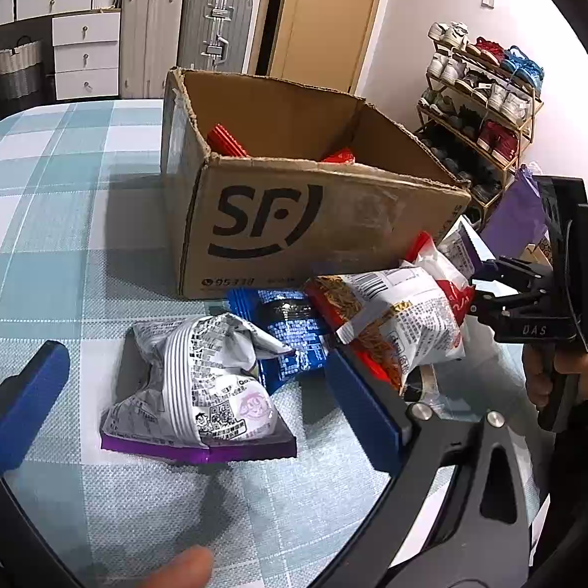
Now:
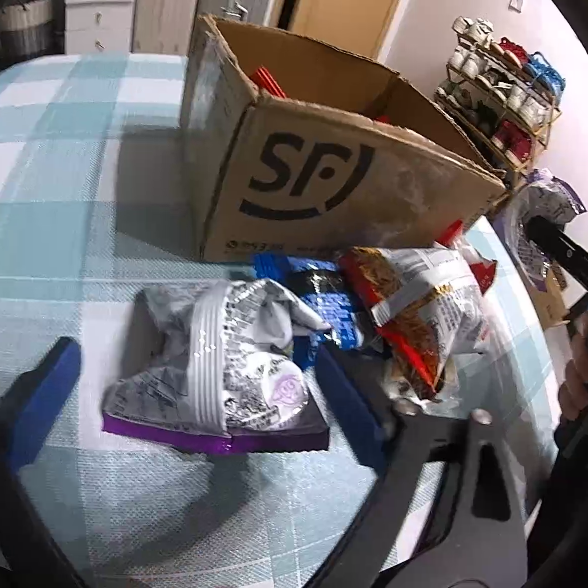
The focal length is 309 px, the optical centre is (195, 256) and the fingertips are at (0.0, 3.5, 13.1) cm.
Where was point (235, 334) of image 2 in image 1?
[203, 360]
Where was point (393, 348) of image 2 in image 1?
[358, 364]
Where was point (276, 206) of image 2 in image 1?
[240, 246]
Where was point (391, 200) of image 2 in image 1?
[349, 229]
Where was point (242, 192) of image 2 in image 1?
[208, 237]
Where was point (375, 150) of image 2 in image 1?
[323, 188]
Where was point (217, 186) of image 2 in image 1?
[186, 235]
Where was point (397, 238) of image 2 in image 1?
[361, 261]
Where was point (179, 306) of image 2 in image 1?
[158, 340]
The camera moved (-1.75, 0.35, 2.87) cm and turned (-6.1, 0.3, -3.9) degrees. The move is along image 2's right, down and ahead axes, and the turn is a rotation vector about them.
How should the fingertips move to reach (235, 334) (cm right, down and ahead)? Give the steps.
In image 1: (203, 360)
Lens distortion: small
Corrected for the turn = (203, 360) rotated by (6.1, -0.3, 3.9) degrees = (195, 325)
Parallax in x = 195 − 235 = -40 px
Pixels from centre = 195 − 195 = 0 px
Depth = (focal length × move right − pixels from centre × move ahead) ÷ parallax = (309 × (-1.75) − 0 × 2.87) ÷ (-40) = (-540.75 − 0) ÷ (-40) = -540.75 ÷ (-40) = 13.5 cm
Right of the camera = (x − centre x) × depth ÷ focal length = (235 − 195) × 13.5 ÷ 309 = 1.7 cm
Down from the camera = (y − centre y) × depth ÷ focal length = (334 − 256) × 13.5 ÷ 309 = 3.4 cm
Offset = (right, down, depth) − fingertips = (1.7, 3.4, 13.5) − (0.0, 3.5, 13.1) = (1.7, -0.1, 0.4) cm
Between the fingers? yes
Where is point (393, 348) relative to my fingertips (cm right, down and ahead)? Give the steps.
In image 1: (358, 364)
Lens distortion: too large to triangulate
Depth by eye ≈ 15.9 cm
Right of the camera ≈ 12.4 cm
Down from the camera ≈ 5.8 cm
Offset = (right, down, depth) − fingertips = (12.4, 5.8, 15.9) − (0.0, 3.5, 13.1) = (12.4, 2.3, 2.8) cm
Between the fingers? no
